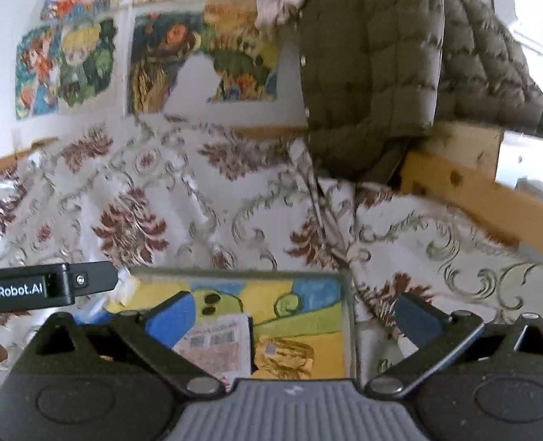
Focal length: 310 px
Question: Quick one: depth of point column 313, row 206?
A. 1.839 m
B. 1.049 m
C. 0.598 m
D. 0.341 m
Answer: C.

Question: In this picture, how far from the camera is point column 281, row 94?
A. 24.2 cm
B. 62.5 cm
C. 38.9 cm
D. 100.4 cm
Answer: D.

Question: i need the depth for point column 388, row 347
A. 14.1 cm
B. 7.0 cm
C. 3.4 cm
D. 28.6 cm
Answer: D.

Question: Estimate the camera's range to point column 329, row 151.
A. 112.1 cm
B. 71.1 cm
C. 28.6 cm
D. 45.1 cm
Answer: B.

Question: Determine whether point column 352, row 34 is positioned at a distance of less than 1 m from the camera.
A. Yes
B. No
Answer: A.

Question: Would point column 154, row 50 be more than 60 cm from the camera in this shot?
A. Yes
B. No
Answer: A.

